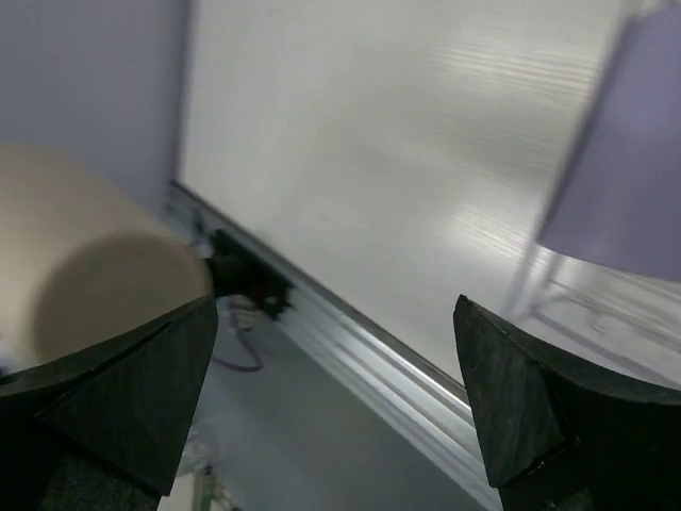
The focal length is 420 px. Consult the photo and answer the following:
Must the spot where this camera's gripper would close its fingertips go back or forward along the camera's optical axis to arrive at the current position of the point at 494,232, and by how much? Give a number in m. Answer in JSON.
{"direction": "forward", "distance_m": 0.231}

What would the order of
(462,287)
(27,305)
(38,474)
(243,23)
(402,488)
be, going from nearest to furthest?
(38,474)
(27,305)
(462,287)
(402,488)
(243,23)

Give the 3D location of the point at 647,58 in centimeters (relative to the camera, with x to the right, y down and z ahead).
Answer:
(14.6, -9.5, 20.2)

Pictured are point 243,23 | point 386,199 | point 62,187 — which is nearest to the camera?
point 62,187

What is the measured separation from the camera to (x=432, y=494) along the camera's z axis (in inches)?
18.29

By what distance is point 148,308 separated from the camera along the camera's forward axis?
5.72 inches

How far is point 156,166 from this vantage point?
2.586 ft

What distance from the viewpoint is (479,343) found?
0.120 meters

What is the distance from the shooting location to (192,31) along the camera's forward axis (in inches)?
27.35

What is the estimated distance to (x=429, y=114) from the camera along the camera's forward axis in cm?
41.0

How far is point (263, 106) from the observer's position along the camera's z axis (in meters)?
0.589

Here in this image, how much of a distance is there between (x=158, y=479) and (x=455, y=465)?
406 millimetres

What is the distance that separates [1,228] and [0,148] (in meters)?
0.079

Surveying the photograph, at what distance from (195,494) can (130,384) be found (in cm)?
88.7

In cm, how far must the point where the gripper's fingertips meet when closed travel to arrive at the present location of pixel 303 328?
44.8

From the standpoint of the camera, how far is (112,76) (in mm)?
673

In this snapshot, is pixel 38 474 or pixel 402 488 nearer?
pixel 38 474

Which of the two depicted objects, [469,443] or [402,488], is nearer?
[469,443]

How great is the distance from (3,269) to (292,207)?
451 mm

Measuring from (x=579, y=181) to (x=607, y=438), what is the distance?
0.195 meters

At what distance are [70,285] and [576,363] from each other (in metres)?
0.138

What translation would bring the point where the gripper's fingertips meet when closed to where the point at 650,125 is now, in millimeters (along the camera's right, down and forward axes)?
(150, -80, 49)

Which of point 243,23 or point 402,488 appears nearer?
point 402,488

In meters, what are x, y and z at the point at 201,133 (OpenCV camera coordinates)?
(-0.253, -0.205, 0.715)

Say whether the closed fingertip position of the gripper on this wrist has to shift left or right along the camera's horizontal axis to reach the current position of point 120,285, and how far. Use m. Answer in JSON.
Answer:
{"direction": "left", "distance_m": 0.070}

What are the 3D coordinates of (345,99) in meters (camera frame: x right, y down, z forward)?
(-0.005, -0.178, 0.483)

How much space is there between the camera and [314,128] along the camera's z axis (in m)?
0.523
